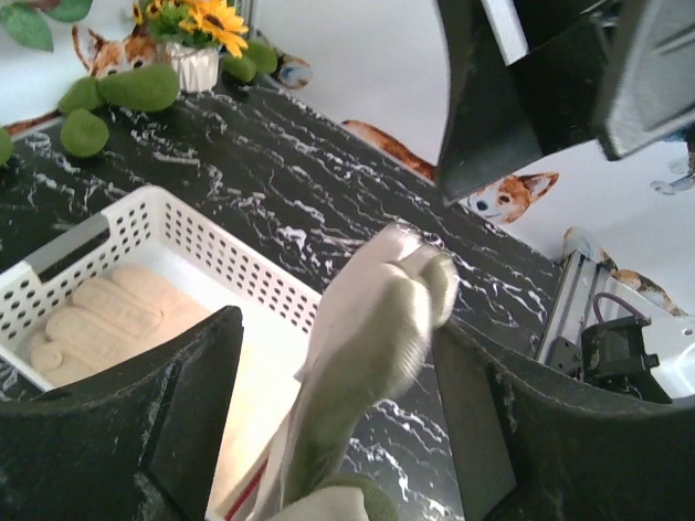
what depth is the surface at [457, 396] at about 11.4 cm
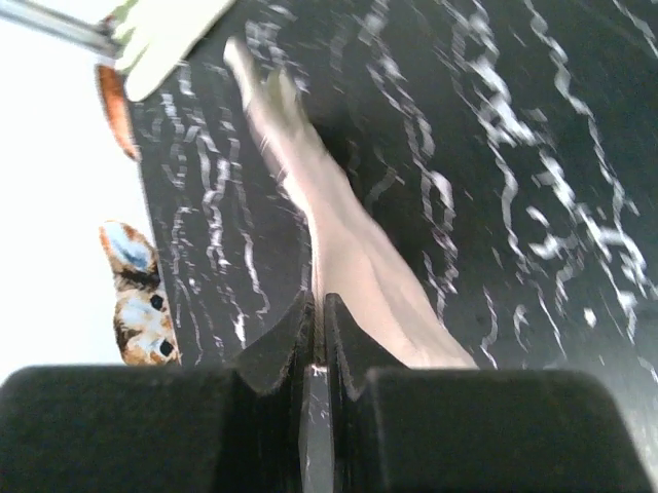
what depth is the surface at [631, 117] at about 22.3 cm
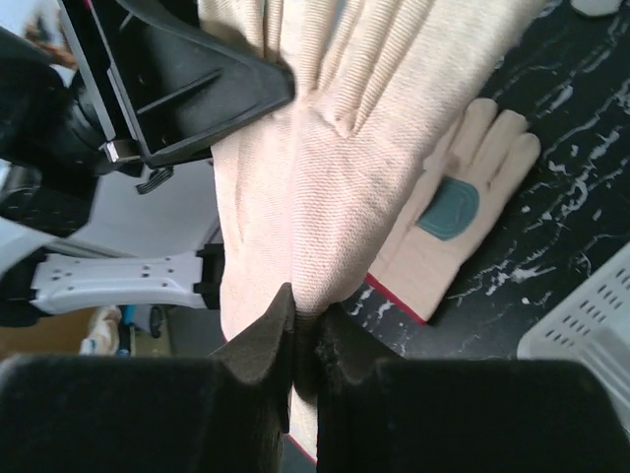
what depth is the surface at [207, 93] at about 16.9 cm
